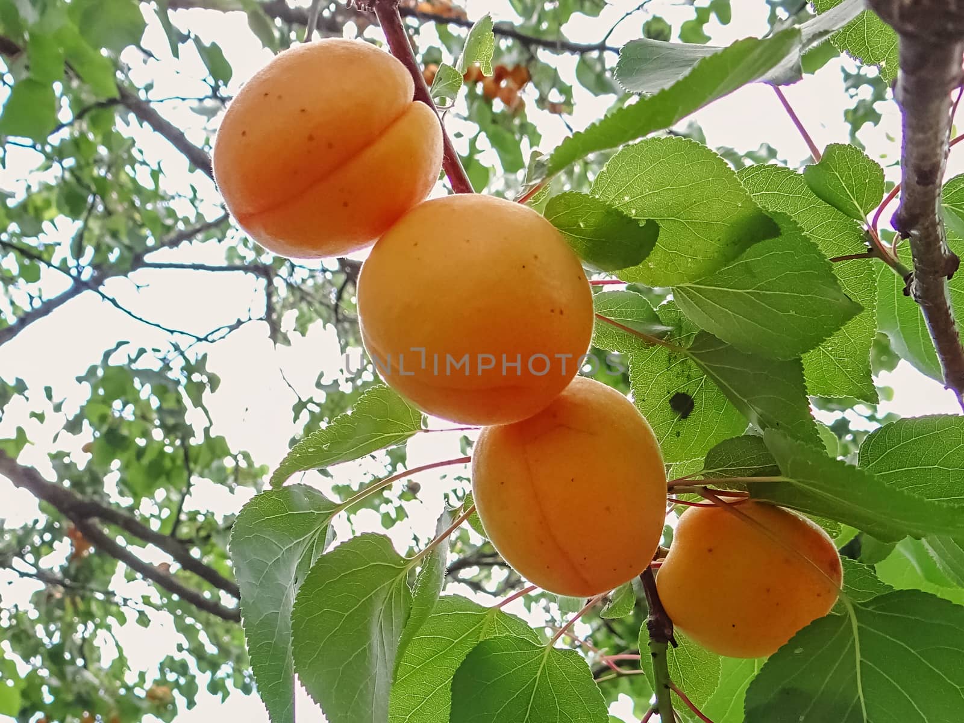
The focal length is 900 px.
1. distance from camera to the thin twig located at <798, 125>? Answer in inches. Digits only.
8.7
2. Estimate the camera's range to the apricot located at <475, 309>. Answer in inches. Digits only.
6.1
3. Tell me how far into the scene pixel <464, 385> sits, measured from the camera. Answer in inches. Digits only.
6.4
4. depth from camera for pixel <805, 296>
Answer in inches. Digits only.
7.0
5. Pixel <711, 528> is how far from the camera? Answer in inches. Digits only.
7.8
